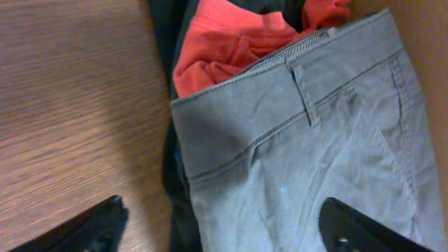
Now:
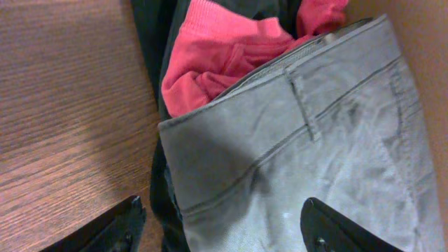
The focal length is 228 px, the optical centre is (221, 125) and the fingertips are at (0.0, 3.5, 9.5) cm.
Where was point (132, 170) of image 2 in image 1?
[146, 151]
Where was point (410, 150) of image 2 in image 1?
[410, 142]
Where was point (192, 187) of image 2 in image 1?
[197, 158]
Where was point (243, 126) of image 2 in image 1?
[245, 107]
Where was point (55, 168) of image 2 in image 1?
[80, 145]
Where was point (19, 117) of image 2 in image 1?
[51, 100]
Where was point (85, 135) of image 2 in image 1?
[104, 117]
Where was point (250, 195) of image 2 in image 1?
[250, 169]
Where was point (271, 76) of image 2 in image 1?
[272, 65]
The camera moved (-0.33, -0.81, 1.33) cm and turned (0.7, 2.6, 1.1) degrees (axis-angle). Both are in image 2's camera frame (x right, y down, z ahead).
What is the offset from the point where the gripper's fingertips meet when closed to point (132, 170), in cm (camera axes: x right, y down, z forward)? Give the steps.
Match in image 1: (146, 151)
Lens distortion: small
Without the rotation = (146, 151) rotated by (-0.7, -2.6, -1.1) degrees = (135, 156)
Parallax in y = 156 − 170 = -14 px
Pixels from centre = 156 − 125 = 31 px
Depth = (focal length × move down − pixels from centre × move ahead) / parallax = (228 × (-0.81) − 31 × 1.33) / (-14) = (-184.68 − 41.23) / (-14) = -225.91 / (-14) = 16.1 cm
Right of the camera = (x − centre x) × depth / focal length = (132 − 221) × 16.1 / 228 = -6.3 cm
Down from the camera = (y − centre y) × depth / focal length = (170 − 125) × 16.1 / 228 = 3.2 cm
Offset = (right, down, depth) − fingertips = (-6.3, 3.2, 16.1) − (0.0, 3.5, 9.5) = (-6.3, -0.3, 6.6) cm
Between the fingers? no
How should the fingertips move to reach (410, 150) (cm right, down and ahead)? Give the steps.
Match in image 1: (410, 142)
Lens distortion: small
Without the rotation = (410, 142) rotated by (-0.7, -2.6, -1.1) degrees = (394, 141)
Parallax in x = 394 − 410 = -16 px
Pixels from centre = 394 − 221 = 173 px
Depth = (focal length × move right − pixels from centre × move ahead) / parallax = (228 × (-0.33) − 173 × 1.33) / (-16) = (-75.24 − 230.09) / (-16) = -305.33 / (-16) = 19.1 cm
Right of the camera ≈ 16.0 cm
Down from the camera ≈ 2.2 cm
Offset = (right, down, depth) − fingertips = (16.0, 2.2, 19.1) − (0.0, 3.5, 9.5) = (16.0, -1.3, 9.6) cm
Between the fingers? no
